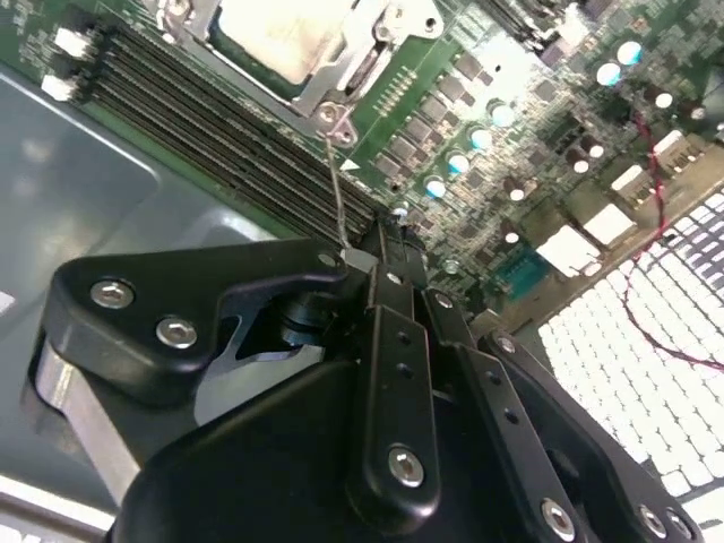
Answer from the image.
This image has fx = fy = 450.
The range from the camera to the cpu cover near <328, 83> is 7.1 inches.
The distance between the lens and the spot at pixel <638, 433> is 5.6 inches.
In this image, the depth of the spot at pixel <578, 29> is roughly 6.1 inches.
